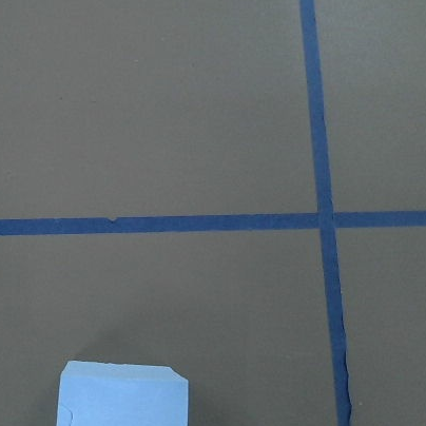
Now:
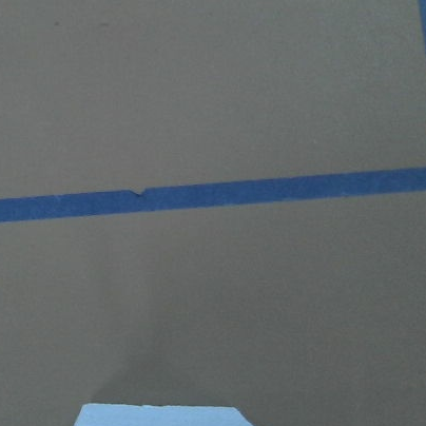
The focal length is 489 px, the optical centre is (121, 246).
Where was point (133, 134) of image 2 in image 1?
[111, 179]
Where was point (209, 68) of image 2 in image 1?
[165, 136]
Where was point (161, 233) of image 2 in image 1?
[127, 248]
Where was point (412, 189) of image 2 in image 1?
[295, 227]
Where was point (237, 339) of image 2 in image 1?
[173, 322]
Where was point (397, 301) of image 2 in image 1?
[279, 301]
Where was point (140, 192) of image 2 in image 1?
[113, 219]
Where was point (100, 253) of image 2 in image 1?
[84, 260]
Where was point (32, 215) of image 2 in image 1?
[38, 231]
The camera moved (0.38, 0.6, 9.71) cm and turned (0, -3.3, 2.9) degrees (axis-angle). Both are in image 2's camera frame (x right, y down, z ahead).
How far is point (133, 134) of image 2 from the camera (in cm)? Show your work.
In image 1: (111, 179)
Lens distortion: small
Corrected for the turn = (111, 179) rotated by (0, 3.3, -2.9) degrees = (136, 179)
Parallax in y = 179 - 134 = 45 px
Pixels from centre = 179 - 246 = -67 px
Depth = (focal length · move down - pixels from centre · move ahead) / parallax = (489 · 0.6 - (-67) · 9.71) / 45 = (293.4 - (-650.57)) / 45 = 943.97 / 45 = 21.0 cm
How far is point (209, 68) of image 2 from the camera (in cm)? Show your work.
In image 1: (165, 136)
Lens distortion: small
Corrected for the turn = (165, 136) rotated by (0, 3.3, -2.9) degrees = (188, 132)
Parallax in y = 132 - 68 = 64 px
Pixels from centre = 132 - 246 = -114 px
Depth = (focal length · move down - pixels from centre · move ahead) / parallax = (489 · 0.6 - (-114) · 9.71) / 64 = (293.4 - (-1106.94)) / 64 = 1400.34 / 64 = 21.9 cm
